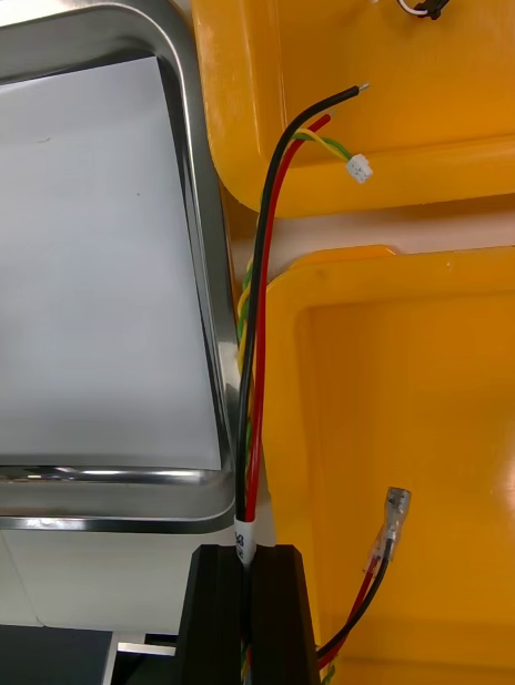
quick q: the spot at pixel (x=278, y=83) farther from cam than the spot at pixel (x=496, y=191)?
Yep.

What's the z-distance of the spot at pixel (x=12, y=237) from the camera? I need it in inches.
8.9

Quick one: how much further out is the spot at pixel (x=320, y=498) than the spot at pixel (x=484, y=369)? I need it in inches.
1.6

